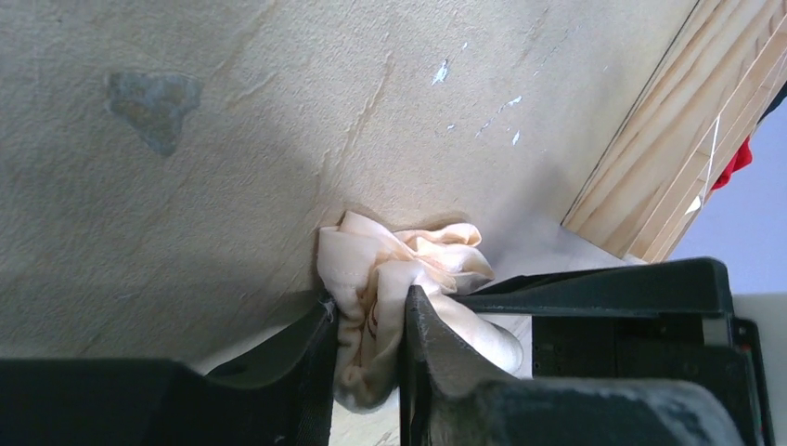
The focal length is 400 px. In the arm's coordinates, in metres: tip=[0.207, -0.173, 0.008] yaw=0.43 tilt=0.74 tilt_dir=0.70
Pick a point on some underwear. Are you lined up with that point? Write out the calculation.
Underwear: at (401, 261)
Going straight down, the gripper lands at: (378, 294)
Gap right in the image ≈ 0.010 m
Gap up in the image ≈ 0.011 m
Image right, in the arm's axes = (cos(yaw), sin(yaw)) = (cos(0.43), sin(0.43)) = (0.909, 0.417)
Image up, in the arm's axes = (-sin(yaw), cos(yaw)) = (-0.417, 0.909)
Move = gap right · image right + gap up · image up = 0.010 · (0.909, 0.417) + 0.011 · (-0.417, 0.909) = (0.005, 0.014) m
Goal = tip + move = (0.207, -0.173) + (0.005, 0.014) = (0.212, -0.159) m
Length of the move = √(0.005² + 0.014²) = 0.015 m
Lined up (within 0.02 m)? 0.015 < 0.02, so yes
